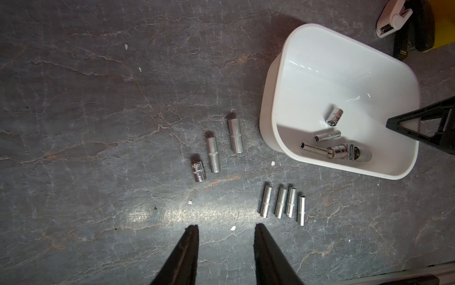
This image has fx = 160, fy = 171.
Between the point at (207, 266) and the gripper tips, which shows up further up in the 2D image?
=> the gripper tips
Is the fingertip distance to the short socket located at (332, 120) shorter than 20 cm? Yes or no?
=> no
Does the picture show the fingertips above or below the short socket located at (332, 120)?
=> below
